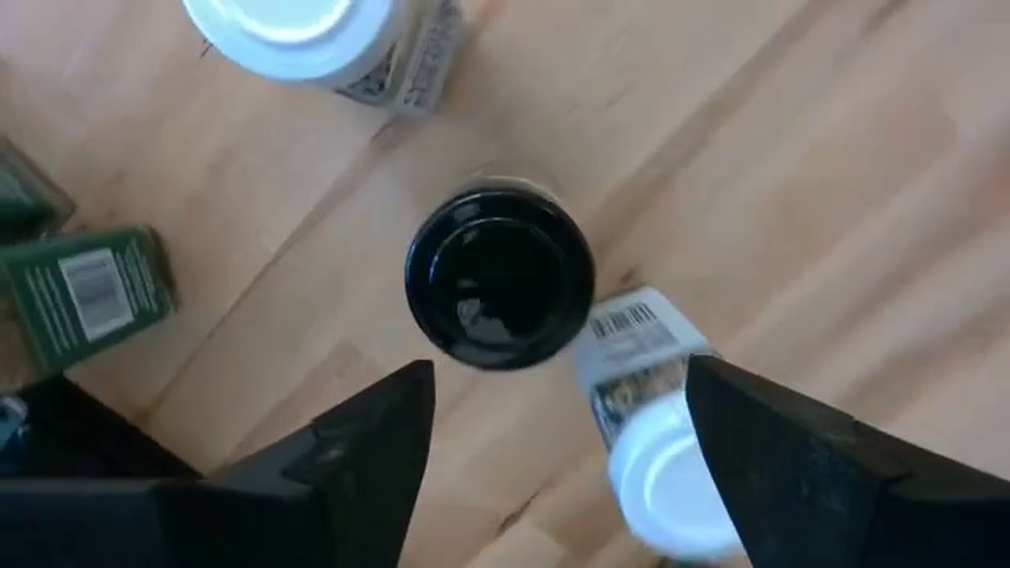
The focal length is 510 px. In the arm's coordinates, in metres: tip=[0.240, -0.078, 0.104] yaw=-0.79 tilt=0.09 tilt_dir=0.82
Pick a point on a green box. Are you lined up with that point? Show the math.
Green box: at (87, 292)
Spot straight below the gripper: (551, 352)
Error right in the image ≈ -0.164 m
Error up in the image ≈ -0.002 m
Image right, in the arm's axes = (cos(yaw), sin(yaw)) = (cos(-0.79), sin(-0.79)) = (0.704, -0.710)
Image up, in the arm's axes = (-sin(yaw), cos(yaw)) = (0.710, 0.704)
Move = error right * image right + error up * image up = -0.164 * (0.704, -0.710) + (-0.002) * (0.710, 0.704) = (-0.117, 0.115) m
New position = tip + move = (0.240, -0.078) + (-0.117, 0.115) = (0.123, 0.037) m
Distance to move = sqrt((-0.117)^2 + 0.115^2) = 0.164 m
Lined up (within 0.02 m)? 0.164 >= 0.02, so no
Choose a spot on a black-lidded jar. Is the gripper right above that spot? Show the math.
Black-lidded jar: at (501, 280)
Spot straight below the gripper: (551, 352)
Error right in the image ≈ -0.011 m
Error up in the image ≈ 0.018 m
Image right, in the arm's axes = (cos(yaw), sin(yaw)) = (cos(-0.79), sin(-0.79)) = (0.704, -0.710)
Image up, in the arm's axes = (-sin(yaw), cos(yaw)) = (0.710, 0.704)
Move = error right * image right + error up * image up = -0.011 * (0.704, -0.710) + 0.018 * (0.710, 0.704) = (0.005, 0.020) m
New position = tip + move = (0.240, -0.078) + (0.005, 0.020) = (0.245, -0.058) m
Distance to move = sqrt(0.005^2 + 0.020^2) = 0.021 m
Lined up (within 0.02 m)? 0.021 >= 0.02, so no
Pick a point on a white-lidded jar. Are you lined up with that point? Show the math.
White-lidded jar: at (671, 459)
Spot straight below the gripper: (551, 352)
Error right in the image ≈ 0.031 m
Error up in the image ≈ -0.027 m
Image right, in the arm's axes = (cos(yaw), sin(yaw)) = (cos(-0.79), sin(-0.79)) = (0.704, -0.710)
Image up, in the arm's axes = (-sin(yaw), cos(yaw)) = (0.710, 0.704)
Move = error right * image right + error up * image up = 0.031 * (0.704, -0.710) + (-0.027) * (0.710, 0.704) = (0.003, -0.041) m
New position = tip + move = (0.240, -0.078) + (0.003, -0.041) = (0.243, -0.119) m
Distance to move = sqrt(0.003^2 + (-0.041)^2) = 0.041 m
Lined up (within 0.02 m)? 0.041 >= 0.02, so no
